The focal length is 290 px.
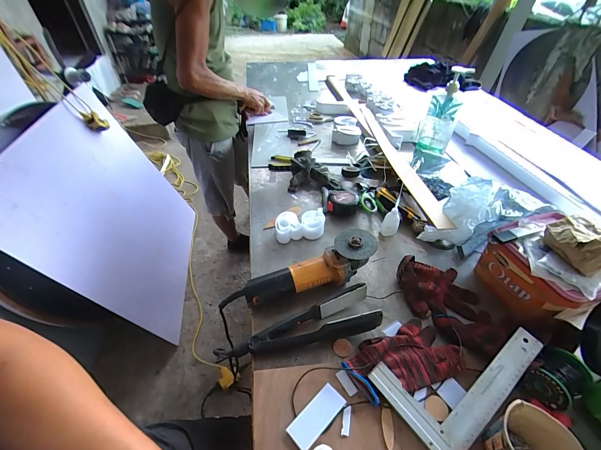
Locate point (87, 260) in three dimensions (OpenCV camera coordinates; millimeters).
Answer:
(-726, 122, 977)

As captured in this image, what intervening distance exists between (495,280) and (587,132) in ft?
5.440

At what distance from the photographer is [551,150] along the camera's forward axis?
1.621 metres

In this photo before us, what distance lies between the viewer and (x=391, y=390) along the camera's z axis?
442 millimetres

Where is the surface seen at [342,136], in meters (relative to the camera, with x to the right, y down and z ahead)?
(0.156, -0.330, 1.070)

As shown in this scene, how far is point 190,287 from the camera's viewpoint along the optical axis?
4.787ft

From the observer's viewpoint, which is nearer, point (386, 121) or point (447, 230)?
point (447, 230)

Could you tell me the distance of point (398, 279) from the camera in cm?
62.4

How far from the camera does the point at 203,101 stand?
0.935 meters

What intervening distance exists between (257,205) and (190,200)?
1229 millimetres

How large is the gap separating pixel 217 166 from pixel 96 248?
0.523 m

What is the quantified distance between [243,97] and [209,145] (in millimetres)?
205

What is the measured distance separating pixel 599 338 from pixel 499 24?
2.558 metres

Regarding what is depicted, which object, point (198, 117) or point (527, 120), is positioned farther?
point (527, 120)

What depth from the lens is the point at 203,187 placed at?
1.181m

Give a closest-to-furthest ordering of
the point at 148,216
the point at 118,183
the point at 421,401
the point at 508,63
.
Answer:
1. the point at 421,401
2. the point at 118,183
3. the point at 148,216
4. the point at 508,63

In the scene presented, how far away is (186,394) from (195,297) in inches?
17.31

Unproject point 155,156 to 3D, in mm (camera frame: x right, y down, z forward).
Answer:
(-1099, -516, 2165)

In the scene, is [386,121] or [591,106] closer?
[386,121]

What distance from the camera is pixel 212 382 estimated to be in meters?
1.142

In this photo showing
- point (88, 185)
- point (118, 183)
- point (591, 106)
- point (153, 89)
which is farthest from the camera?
point (591, 106)

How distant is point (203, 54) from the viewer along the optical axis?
79.1 cm

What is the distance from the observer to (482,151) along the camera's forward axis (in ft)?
3.579
